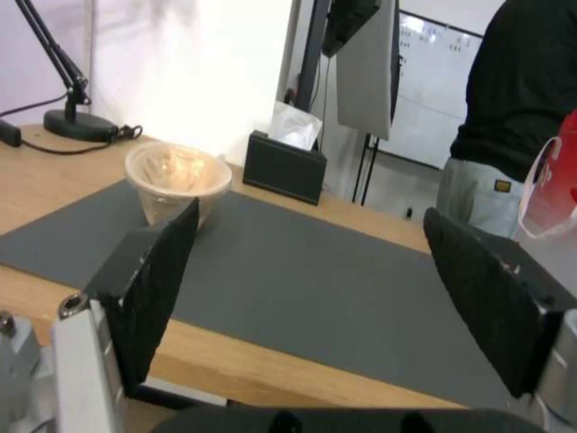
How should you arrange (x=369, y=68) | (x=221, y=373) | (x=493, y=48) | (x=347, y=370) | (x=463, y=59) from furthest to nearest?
(x=463, y=59) > (x=369, y=68) > (x=493, y=48) > (x=347, y=370) > (x=221, y=373)

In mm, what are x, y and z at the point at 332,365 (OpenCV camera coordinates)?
(46, 111, 288)

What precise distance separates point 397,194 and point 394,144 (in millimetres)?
461

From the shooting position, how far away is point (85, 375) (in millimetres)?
60

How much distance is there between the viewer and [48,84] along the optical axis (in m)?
0.805

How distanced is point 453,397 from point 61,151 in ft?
2.236

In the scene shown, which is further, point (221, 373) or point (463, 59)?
point (463, 59)

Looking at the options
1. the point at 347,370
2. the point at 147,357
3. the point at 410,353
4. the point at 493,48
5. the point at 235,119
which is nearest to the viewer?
the point at 147,357

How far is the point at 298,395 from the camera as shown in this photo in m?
0.254

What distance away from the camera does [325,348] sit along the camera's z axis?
0.306 m

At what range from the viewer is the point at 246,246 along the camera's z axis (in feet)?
1.464

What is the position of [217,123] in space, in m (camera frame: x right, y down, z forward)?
(-0.200, -0.204, 0.838)

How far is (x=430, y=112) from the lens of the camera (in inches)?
101.14

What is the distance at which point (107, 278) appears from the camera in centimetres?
8.0

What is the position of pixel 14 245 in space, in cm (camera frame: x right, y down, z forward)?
(-28.6, 2.2, 30.3)

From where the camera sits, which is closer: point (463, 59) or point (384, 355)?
point (384, 355)

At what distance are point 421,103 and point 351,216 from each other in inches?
87.83

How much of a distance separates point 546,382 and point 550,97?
1234mm

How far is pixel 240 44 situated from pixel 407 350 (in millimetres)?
711

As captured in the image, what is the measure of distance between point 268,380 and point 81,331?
0.692 feet

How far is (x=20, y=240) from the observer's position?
1.018 feet

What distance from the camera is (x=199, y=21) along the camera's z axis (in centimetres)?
78.6

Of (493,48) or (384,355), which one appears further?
(493,48)
